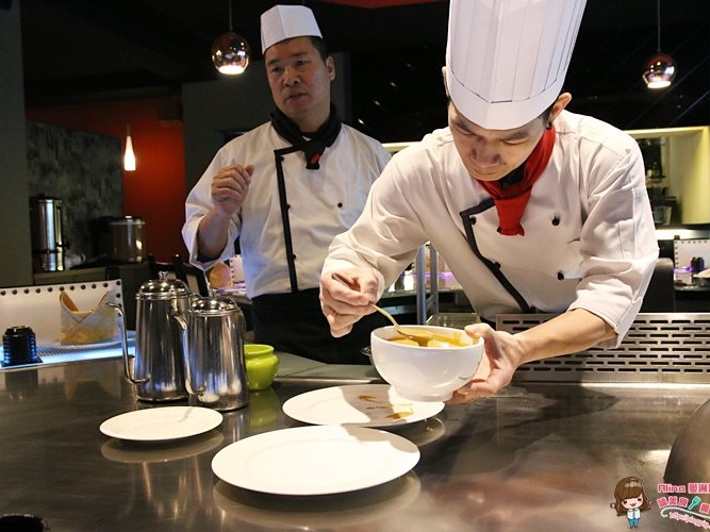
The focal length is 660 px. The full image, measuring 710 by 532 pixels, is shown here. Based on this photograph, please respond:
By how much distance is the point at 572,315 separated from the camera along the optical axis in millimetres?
1242

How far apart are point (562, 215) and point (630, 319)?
0.27 meters

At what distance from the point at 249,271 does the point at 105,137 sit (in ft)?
21.9

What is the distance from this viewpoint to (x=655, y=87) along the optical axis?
18.8ft

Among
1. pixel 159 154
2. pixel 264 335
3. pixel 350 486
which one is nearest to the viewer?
pixel 350 486

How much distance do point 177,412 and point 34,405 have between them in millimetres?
366

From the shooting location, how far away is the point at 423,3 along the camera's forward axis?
20.0 ft

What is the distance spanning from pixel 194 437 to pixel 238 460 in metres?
0.21

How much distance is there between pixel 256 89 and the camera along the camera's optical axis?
717 cm

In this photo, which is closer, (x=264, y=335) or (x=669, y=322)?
(x=669, y=322)

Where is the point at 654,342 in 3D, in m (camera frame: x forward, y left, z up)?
(1.34, -0.61, -0.16)

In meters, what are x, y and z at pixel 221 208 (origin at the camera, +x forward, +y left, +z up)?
(2.15, 0.43, 0.19)

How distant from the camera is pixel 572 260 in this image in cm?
150

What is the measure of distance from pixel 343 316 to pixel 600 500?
596 mm

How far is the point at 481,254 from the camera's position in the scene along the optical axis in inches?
60.1

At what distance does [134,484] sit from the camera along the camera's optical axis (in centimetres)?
95

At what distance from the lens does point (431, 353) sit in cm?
96

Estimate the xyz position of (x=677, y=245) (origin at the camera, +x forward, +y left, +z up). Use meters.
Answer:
(5.02, -2.46, 0.16)

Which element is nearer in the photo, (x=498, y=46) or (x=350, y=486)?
(x=350, y=486)

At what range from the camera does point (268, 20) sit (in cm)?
243

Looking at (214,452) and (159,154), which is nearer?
(214,452)

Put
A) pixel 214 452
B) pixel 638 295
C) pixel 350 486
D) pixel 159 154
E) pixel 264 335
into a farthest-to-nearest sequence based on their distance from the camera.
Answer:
pixel 159 154 → pixel 264 335 → pixel 638 295 → pixel 214 452 → pixel 350 486

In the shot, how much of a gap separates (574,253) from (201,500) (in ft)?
3.23
